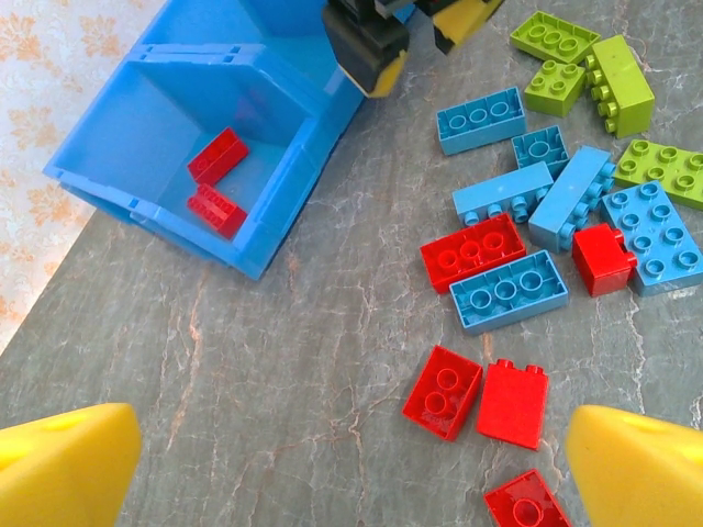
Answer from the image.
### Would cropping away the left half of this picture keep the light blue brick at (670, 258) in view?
yes

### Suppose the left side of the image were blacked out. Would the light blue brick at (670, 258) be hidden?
no

